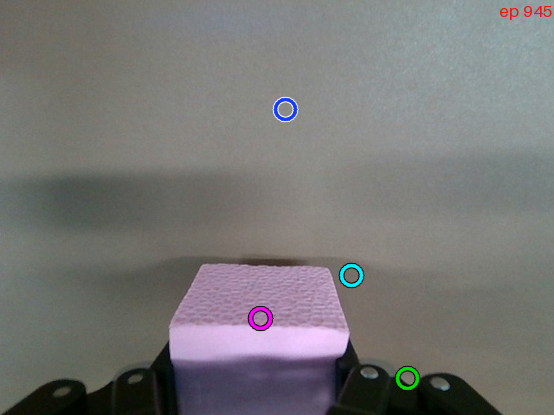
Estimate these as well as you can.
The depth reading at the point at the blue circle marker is 190 mm.
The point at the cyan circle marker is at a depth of 206 mm.
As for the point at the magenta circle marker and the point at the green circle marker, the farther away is the point at the green circle marker.
